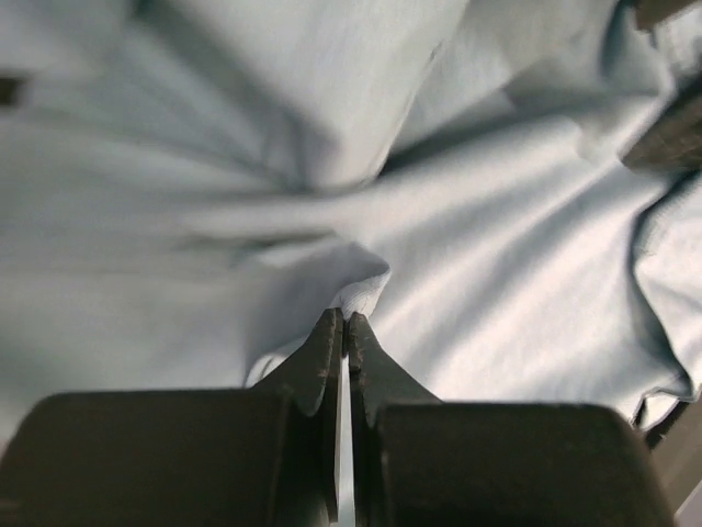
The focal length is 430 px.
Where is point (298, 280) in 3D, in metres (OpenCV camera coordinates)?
(-0.022, 0.005, 0.178)

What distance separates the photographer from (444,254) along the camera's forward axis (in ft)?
0.642

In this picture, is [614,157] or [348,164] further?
[614,157]

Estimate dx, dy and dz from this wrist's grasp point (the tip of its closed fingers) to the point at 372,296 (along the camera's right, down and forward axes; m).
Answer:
(0.009, -0.008, 0.012)

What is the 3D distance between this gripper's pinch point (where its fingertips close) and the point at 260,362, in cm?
5.6

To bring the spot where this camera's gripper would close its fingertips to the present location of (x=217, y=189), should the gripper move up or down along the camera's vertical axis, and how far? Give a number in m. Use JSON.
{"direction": "up", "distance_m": 0.047}

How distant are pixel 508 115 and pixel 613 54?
6.4cm

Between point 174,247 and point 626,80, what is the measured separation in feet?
0.708

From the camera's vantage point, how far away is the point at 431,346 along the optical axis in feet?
0.726

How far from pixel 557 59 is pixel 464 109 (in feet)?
0.176

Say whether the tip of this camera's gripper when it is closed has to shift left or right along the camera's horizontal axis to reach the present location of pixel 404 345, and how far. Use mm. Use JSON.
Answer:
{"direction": "right", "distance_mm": 28}

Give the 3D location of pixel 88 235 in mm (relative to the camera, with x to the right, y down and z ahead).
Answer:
(-88, -11, 142)

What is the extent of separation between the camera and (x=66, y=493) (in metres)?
0.029

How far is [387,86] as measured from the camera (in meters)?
0.123

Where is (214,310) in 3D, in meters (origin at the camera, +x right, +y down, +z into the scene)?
(-0.056, 0.017, 0.172)

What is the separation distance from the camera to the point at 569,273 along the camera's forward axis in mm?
246

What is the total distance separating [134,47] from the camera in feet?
0.419

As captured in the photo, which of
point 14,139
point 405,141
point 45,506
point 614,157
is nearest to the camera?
point 45,506

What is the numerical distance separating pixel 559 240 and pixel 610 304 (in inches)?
3.38

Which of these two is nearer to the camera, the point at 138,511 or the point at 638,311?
the point at 138,511

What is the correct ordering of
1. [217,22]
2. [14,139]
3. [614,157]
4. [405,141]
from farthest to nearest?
[614,157] → [405,141] → [14,139] → [217,22]

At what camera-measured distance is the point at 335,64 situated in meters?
0.112

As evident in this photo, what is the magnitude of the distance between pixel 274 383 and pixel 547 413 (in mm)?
60

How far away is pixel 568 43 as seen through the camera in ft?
0.615

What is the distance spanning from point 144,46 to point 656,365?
0.349m

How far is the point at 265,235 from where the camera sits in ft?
0.533
